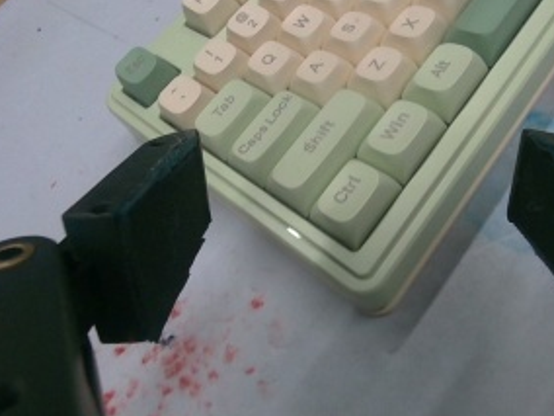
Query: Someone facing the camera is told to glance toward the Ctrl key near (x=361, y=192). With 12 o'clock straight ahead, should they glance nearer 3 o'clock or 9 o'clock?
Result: 9 o'clock
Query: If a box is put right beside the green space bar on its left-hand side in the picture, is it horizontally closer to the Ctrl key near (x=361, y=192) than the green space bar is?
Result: yes
